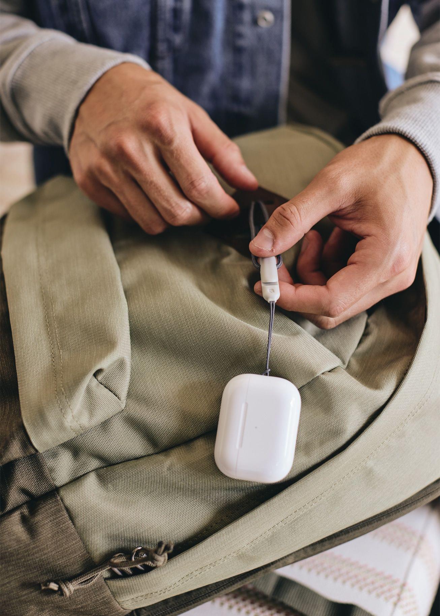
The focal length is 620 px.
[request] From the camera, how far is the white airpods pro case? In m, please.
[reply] 0.339 meters
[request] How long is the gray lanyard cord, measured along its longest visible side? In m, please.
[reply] 0.115 meters
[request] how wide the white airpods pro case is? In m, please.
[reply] 0.058 meters
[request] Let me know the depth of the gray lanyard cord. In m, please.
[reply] 0.377 meters
